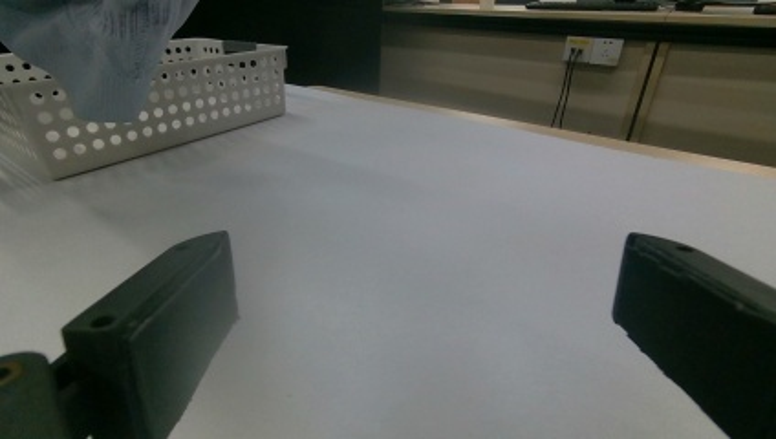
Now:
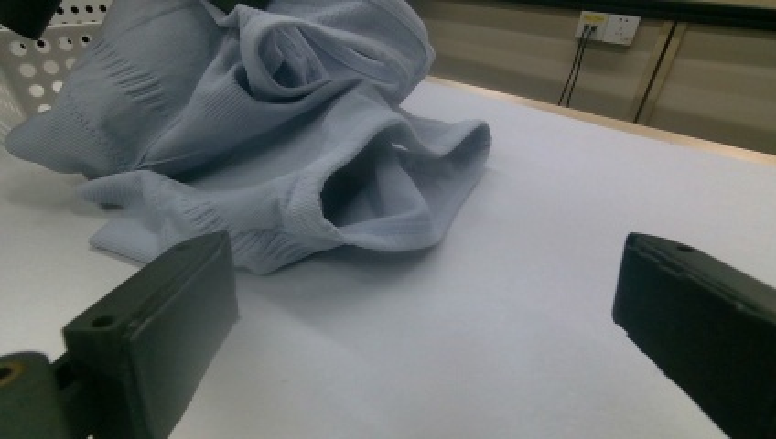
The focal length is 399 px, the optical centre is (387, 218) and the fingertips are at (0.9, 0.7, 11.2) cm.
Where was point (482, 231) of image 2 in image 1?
[472, 241]
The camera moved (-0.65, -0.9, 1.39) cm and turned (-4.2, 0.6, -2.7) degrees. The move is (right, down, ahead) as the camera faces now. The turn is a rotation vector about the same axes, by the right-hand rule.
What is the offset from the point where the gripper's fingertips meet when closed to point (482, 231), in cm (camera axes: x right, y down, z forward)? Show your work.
In image 1: (472, 241)
Lens distortion: small
Corrected for the turn = (472, 241) rotated by (4.2, -0.6, 2.7) degrees = (467, 216)
Shift in x = 467 - 482 = -15 px
Pixels from centre = 467 - 387 = 80 px
Depth = (focal length * move right - pixels from centre * move ahead) / shift = (399 * (-0.65) - 80 * 1.39) / (-15) = (-259.35 - 111.2) / (-15) = -370.55 / (-15) = 24.7 cm
Right of the camera = (x - centre x) * depth / focal length = (482 - 387) * 24.7 / 399 = 5.9 cm
Down from the camera = (y - centre y) * depth / focal length = (231 - 218) * 24.7 / 399 = 0.8 cm
Offset = (right, down, depth) - fingertips = (5.9, 0.8, 24.7) - (0.9, 0.7, 11.2) = (5.0, 0.1, 13.5) cm
Between the fingers? no
